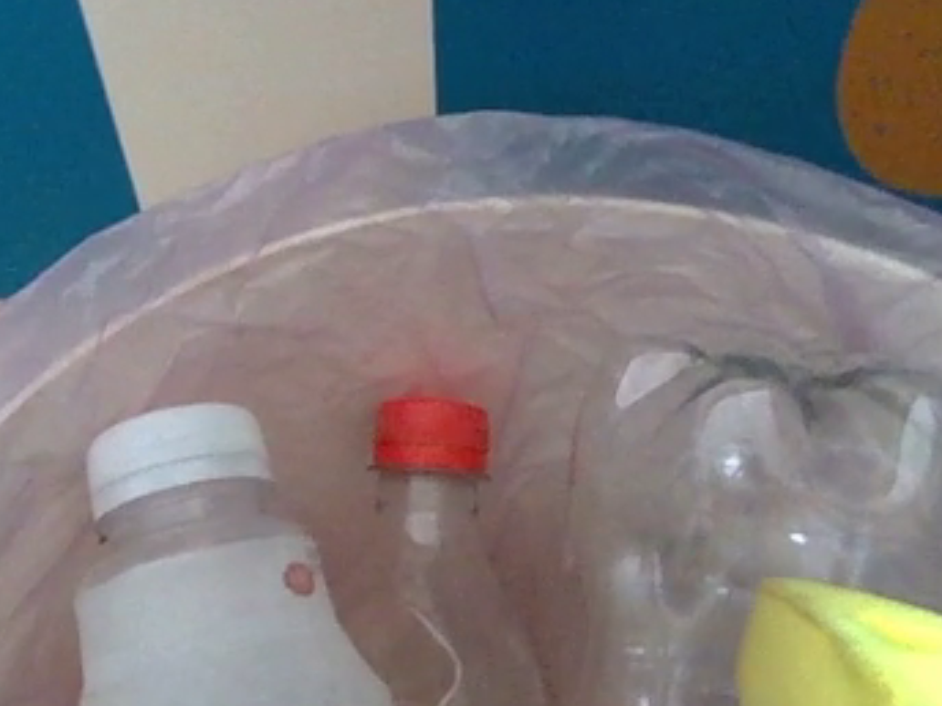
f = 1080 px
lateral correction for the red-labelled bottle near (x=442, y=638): right
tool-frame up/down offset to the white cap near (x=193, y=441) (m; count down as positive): 0.06
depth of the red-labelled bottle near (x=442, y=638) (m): 0.25
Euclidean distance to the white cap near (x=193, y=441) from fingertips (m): 0.13
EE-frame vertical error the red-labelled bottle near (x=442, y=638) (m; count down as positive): 0.12
